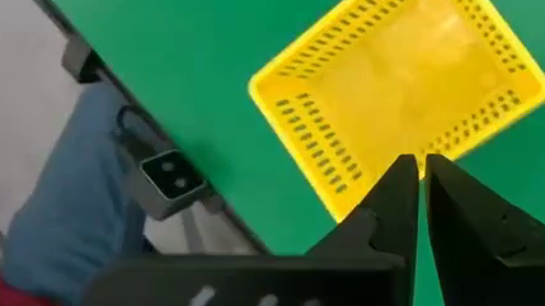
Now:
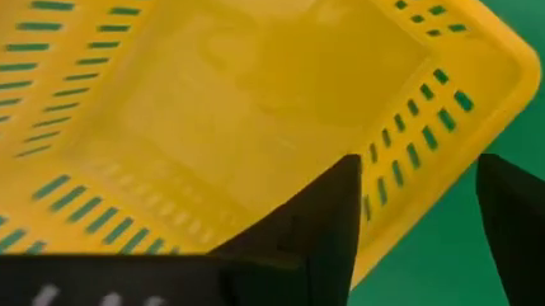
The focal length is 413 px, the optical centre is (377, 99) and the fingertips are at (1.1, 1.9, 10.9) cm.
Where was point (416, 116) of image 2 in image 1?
[491, 108]
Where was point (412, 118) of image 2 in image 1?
[489, 109]
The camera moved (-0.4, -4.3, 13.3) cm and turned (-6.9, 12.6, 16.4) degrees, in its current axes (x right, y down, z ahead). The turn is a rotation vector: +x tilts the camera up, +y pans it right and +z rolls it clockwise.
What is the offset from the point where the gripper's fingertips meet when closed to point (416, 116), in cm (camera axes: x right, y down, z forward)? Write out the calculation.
Match in image 1: (491, 108)
Lens distortion: small
Without the rotation = (491, 108) rotated by (6.9, -12.6, -16.4) degrees = (390, 40)
Disparity in y = 40 - 116 = -76 px
Pixels from centre = 40 - 99 = -59 px
Depth = (focal length * move down - pixels from centre * move ahead) / disparity = (413 * (-4.3) - (-59) * 13.3) / (-76) = (-1775.9 - (-784.7)) / (-76) = -991.2 / (-76) = 13.0 cm
Right of the camera = (x - centre x) * depth / focal length = (416 - 377) * 13.0 / 413 = 1.2 cm
Down from the camera = (y - centre y) * depth / focal length = (116 - 99) * 13.0 / 413 = 0.5 cm
From the fingertips = (right, down, depth) - fingertips = (1.2, 0.5, 13.0) - (1.1, 1.9, 10.9) = (0.1, -1.4, 2.1) cm
Between the fingers? no
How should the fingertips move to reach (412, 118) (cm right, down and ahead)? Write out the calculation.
Match in image 1: (489, 109)
Lens distortion: small
Without the rotation = (489, 109) rotated by (6.9, -12.6, -16.4) degrees = (388, 42)
Disparity in y = 42 - 118 = -76 px
Pixels from centre = 42 - 99 = -57 px
Depth = (focal length * move down - pixels from centre * move ahead) / disparity = (413 * (-4.3) - (-57) * 13.3) / (-76) = (-1775.9 - (-758.1)) / (-76) = -1017.8 / (-76) = 13.4 cm
Right of the camera = (x - centre x) * depth / focal length = (412 - 377) * 13.4 / 413 = 1.1 cm
Down from the camera = (y - centre y) * depth / focal length = (118 - 99) * 13.4 / 413 = 0.6 cm
From the fingertips = (right, down, depth) - fingertips = (1.1, 0.6, 13.4) - (1.1, 1.9, 10.9) = (0.0, -1.3, 2.5) cm
Between the fingers? no
